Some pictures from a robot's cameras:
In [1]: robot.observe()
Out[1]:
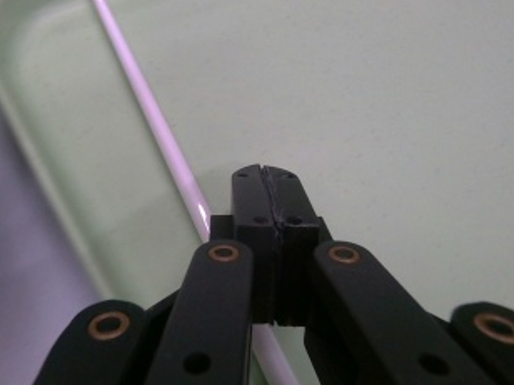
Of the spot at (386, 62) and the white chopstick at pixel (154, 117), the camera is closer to the white chopstick at pixel (154, 117).
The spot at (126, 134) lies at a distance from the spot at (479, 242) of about 12.3 centimeters.
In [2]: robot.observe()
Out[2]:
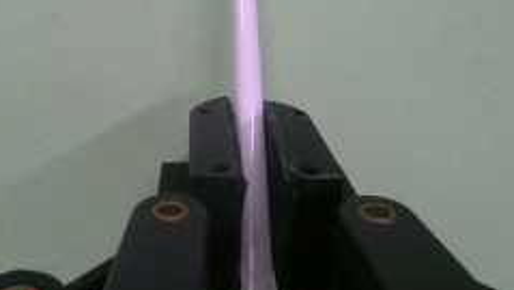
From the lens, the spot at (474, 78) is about 14.8 centimeters away.
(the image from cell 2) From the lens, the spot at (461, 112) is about 14.2 centimeters away.
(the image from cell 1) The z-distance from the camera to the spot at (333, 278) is 6.7 centimeters.
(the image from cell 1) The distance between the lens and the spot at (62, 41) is 12.1 centimeters.
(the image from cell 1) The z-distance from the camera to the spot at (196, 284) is 6.3 centimeters.
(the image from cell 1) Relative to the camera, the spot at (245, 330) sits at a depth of 5.4 centimeters.
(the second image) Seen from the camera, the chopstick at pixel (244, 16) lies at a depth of 12.7 centimeters.
